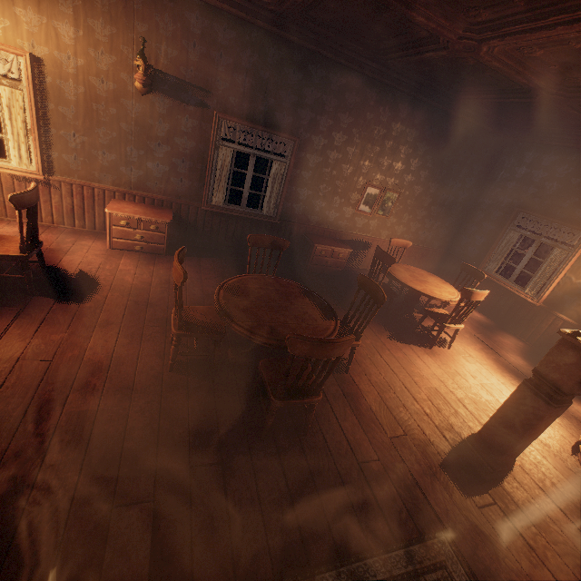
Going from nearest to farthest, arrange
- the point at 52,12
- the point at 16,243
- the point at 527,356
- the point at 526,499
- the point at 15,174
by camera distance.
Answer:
the point at 526,499, the point at 16,243, the point at 52,12, the point at 15,174, the point at 527,356

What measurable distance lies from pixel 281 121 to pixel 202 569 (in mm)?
5948

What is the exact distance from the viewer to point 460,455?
3.13 meters

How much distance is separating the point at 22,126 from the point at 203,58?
113 inches

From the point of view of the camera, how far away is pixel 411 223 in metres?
7.37

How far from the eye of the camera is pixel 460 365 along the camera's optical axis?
15.5ft

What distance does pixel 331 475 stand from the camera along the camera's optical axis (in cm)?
255

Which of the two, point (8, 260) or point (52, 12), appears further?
point (52, 12)

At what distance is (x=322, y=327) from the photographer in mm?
3074

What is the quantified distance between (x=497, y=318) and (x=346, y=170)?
491cm

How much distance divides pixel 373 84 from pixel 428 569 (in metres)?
6.76

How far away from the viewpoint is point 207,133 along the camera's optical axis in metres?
5.04

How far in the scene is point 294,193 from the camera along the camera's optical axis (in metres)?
6.05

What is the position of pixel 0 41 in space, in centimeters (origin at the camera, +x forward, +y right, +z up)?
(381, -380, 327)

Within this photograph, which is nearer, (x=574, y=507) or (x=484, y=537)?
(x=484, y=537)

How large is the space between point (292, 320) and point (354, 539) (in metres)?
1.83

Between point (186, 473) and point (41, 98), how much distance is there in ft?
17.7

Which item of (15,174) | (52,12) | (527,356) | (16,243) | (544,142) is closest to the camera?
(16,243)

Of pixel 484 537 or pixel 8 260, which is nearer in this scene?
pixel 484 537

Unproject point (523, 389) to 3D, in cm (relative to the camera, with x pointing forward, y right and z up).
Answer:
(272, 218, -93)

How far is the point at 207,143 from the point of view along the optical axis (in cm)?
512

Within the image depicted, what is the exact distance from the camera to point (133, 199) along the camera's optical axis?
17.0 ft

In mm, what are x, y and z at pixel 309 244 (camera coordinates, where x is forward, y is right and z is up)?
(6375, 408, 1006)
